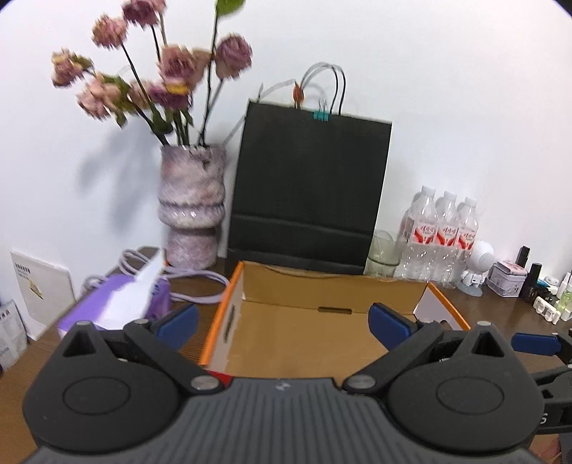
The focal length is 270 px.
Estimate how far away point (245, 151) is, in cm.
43.0
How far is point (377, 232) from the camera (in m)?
0.58
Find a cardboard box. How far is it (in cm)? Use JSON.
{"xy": [282, 323], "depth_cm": 39.5}
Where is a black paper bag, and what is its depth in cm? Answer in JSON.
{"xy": [308, 184], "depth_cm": 44.8}
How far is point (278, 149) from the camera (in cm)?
43.4
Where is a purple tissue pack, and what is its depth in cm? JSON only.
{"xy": [88, 309], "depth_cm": 24.0}
